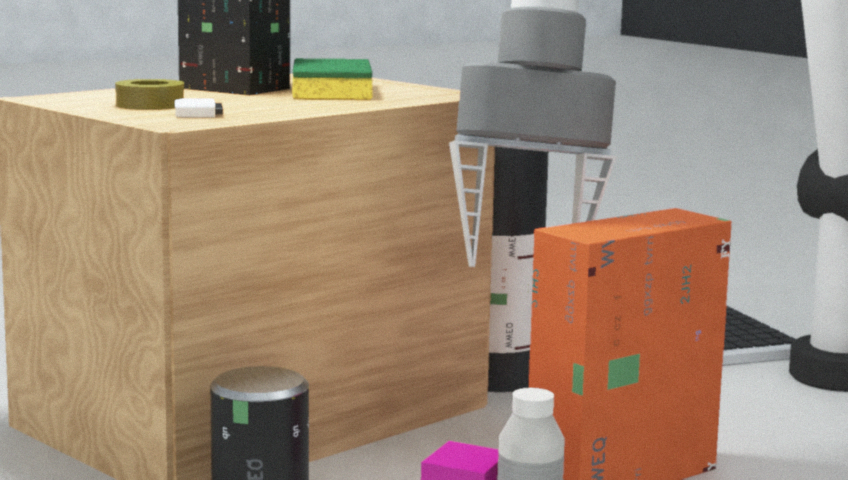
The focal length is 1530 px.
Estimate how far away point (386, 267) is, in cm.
131.3
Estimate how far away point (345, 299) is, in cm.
128.5
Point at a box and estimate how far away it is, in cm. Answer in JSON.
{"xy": [632, 341], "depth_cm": 119.6}
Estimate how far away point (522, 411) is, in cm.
111.7
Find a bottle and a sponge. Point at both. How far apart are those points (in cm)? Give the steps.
Bottle: pixel (531, 439), depth ≈ 111.3 cm
Sponge: pixel (332, 79), depth ≈ 132.6 cm
Difference in the image plane ≈ 32.6 cm
Depth difference = 132.6 - 111.3 = 21.3 cm
Straight-line distance = sqrt(difference in the image plane^2 + depth difference^2) = sqrt(32.6^2 + 21.3^2) = 38.9 cm
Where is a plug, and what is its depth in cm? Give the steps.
Pixel: (198, 108)
Edge pixels: (176, 108), (222, 108)
Size in the image = 222 - 176 = 46 px
Physical size ≈ 3.6 cm
Depth = focal length * physical size / size in the image = 1530 * 3.6 / 46 = 119.7 cm
